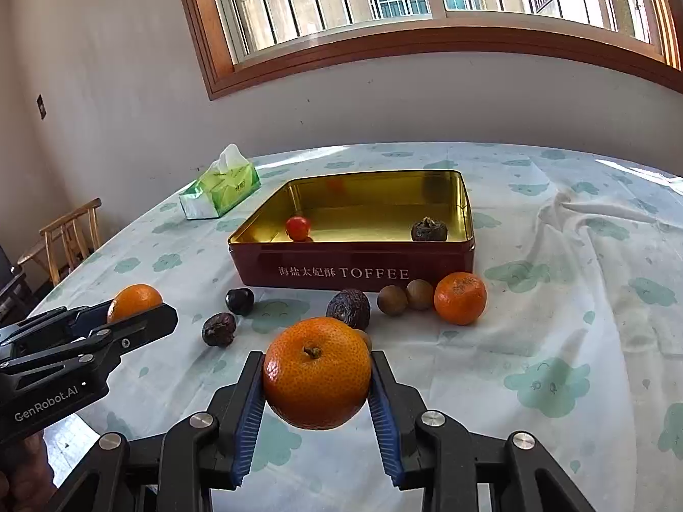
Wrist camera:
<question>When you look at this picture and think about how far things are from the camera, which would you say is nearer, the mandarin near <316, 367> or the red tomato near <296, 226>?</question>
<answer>the mandarin</answer>
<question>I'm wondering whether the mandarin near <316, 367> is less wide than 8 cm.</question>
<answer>yes</answer>
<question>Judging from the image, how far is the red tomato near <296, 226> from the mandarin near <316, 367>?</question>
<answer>28.4 cm</answer>
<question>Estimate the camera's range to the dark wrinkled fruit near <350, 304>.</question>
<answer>23.0 cm</answer>
